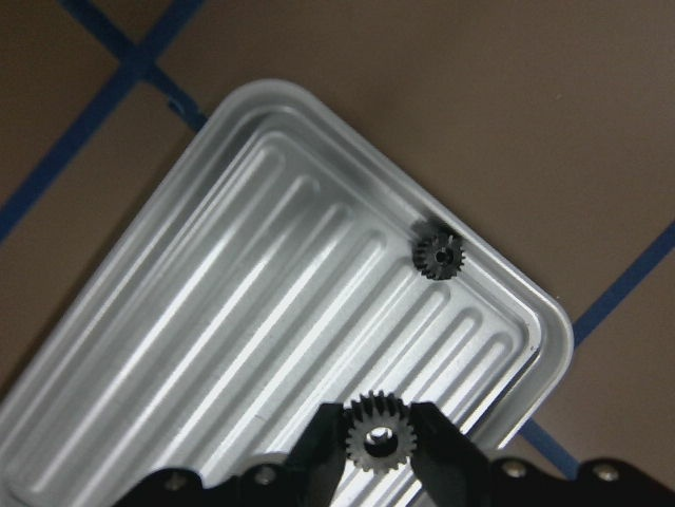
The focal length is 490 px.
point (558, 114) depth - 22.8 cm
point (249, 87) camera range - 20.9 cm
estimated 3D distance, point (164, 93) to point (186, 232) - 6.3 cm
point (186, 232) depth value - 22.5 cm
est. distance point (558, 114) to point (310, 299) - 14.4 cm
